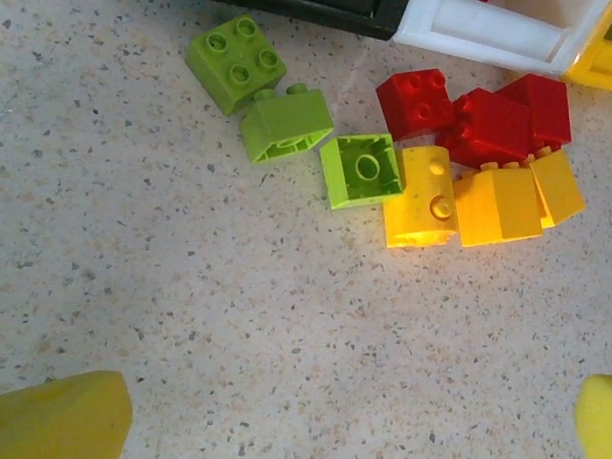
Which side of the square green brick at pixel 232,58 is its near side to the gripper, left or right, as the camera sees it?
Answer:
right
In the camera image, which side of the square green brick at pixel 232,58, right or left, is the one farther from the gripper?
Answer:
left
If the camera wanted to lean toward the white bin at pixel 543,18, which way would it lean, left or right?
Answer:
right
